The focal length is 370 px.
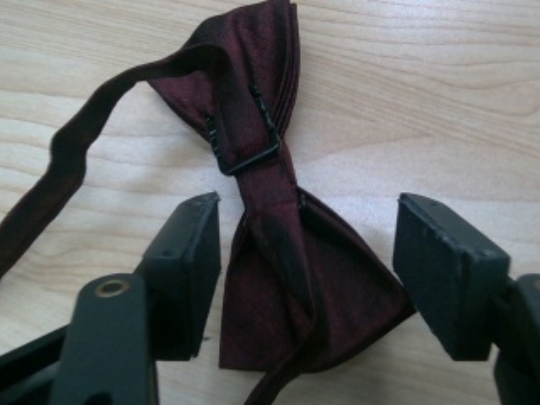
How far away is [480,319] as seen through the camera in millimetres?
68

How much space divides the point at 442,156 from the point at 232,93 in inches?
3.16

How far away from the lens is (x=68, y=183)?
0.133 meters

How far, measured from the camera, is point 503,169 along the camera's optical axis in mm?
124

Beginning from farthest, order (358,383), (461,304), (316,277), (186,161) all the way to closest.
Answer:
(186,161) → (358,383) → (316,277) → (461,304)

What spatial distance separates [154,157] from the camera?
0.137 m

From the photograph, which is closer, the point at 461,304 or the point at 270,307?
the point at 461,304

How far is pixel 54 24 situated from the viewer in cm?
15.6

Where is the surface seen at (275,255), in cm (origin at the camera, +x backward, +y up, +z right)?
(-8.5, -1.2, 0.1)

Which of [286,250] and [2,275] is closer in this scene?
[286,250]

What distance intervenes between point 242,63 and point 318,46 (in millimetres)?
55

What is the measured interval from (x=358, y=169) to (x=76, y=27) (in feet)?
0.427

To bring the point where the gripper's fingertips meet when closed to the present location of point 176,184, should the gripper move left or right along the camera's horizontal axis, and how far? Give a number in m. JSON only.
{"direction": "left", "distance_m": 0.046}

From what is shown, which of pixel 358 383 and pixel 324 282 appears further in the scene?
pixel 358 383

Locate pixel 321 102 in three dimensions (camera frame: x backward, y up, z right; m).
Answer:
(-0.136, 0.037, 0.019)

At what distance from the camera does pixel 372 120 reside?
13.3cm

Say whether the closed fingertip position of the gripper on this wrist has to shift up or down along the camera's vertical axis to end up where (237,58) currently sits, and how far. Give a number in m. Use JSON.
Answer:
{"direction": "up", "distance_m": 0.046}

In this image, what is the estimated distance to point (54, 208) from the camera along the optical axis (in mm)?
134

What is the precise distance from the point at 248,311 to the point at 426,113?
9.4 cm

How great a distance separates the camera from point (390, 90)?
0.441 ft

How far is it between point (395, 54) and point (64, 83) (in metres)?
0.131

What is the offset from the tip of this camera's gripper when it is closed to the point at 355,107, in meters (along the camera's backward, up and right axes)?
(-0.022, 0.042, 0.020)

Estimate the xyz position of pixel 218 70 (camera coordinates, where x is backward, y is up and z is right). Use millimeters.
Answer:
(-92, 33, -13)

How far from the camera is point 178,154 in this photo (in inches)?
5.38

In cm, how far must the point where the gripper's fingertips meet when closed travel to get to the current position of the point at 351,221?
2.1

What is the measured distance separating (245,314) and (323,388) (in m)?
0.041

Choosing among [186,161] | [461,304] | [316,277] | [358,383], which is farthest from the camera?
[186,161]
